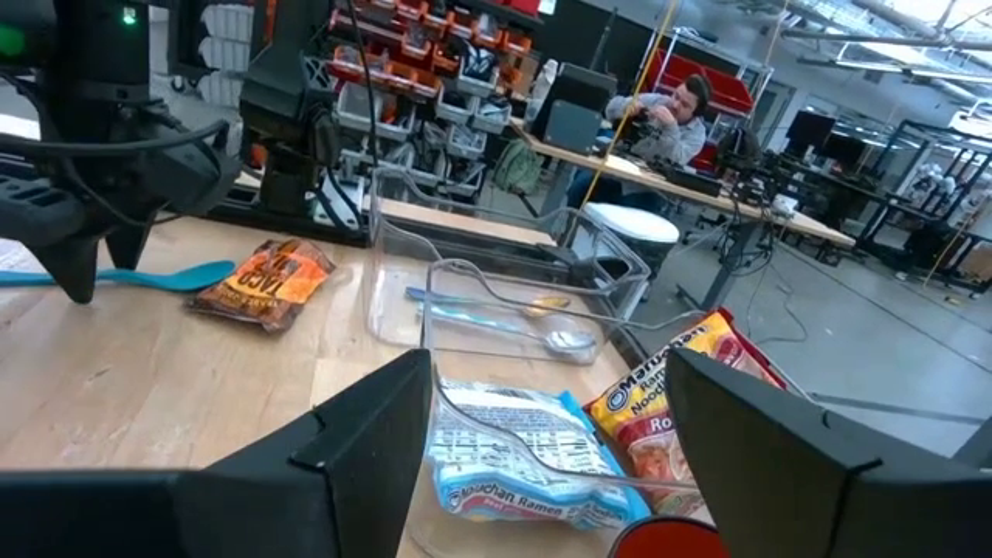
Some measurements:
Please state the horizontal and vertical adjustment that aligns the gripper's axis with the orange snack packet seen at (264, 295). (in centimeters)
It's 20.2 centimeters to the left and 9.8 centimeters down in the gripper's frame.
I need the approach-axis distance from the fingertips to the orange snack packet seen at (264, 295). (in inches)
Roughly 11.0 inches.
